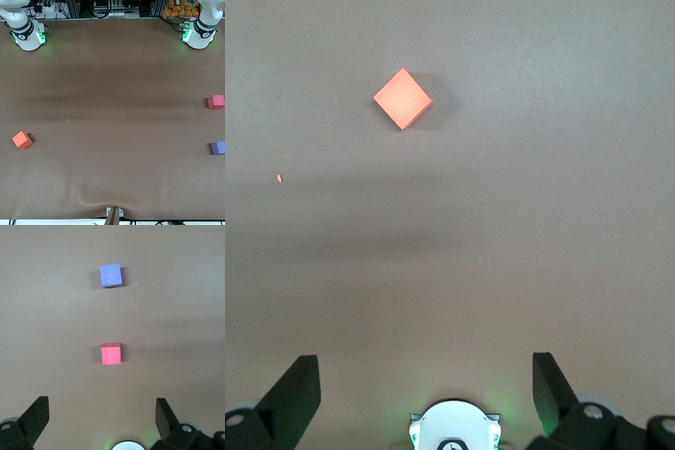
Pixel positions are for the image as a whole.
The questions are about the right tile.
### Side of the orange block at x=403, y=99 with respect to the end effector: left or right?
Left

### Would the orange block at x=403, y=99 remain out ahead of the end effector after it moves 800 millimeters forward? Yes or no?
No

